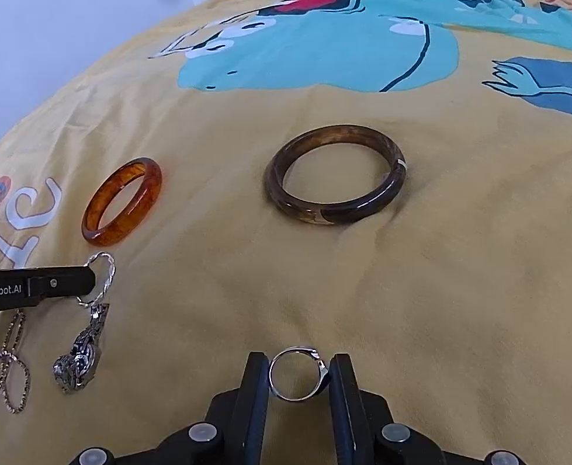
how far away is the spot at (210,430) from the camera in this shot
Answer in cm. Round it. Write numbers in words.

Seven centimetres

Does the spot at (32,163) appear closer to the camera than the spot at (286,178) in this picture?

No

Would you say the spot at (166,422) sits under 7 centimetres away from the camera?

No

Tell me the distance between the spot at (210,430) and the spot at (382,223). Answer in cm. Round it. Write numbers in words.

Twelve centimetres

